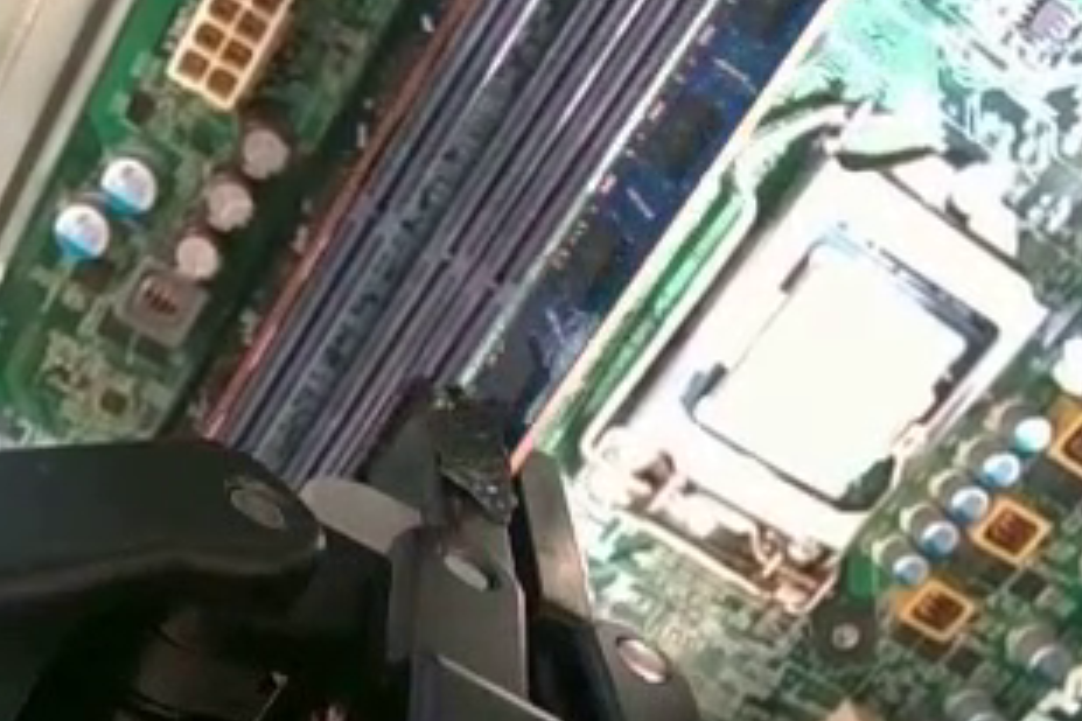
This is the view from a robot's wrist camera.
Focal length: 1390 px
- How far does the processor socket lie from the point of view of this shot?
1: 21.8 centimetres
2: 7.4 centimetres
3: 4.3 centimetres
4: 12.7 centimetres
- 1
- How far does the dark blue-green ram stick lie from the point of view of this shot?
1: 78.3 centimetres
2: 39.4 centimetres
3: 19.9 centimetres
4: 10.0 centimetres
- 3
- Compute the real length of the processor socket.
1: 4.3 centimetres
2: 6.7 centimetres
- 2
